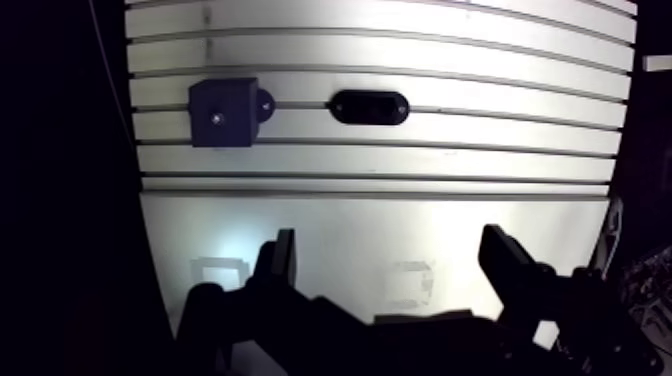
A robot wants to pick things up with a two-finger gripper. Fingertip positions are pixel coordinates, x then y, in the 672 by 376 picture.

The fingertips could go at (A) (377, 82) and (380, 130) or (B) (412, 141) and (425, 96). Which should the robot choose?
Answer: A

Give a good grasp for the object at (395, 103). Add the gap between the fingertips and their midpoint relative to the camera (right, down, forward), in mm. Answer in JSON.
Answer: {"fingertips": [[369, 132], [370, 84]], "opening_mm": 67, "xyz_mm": [64, -110, 499]}

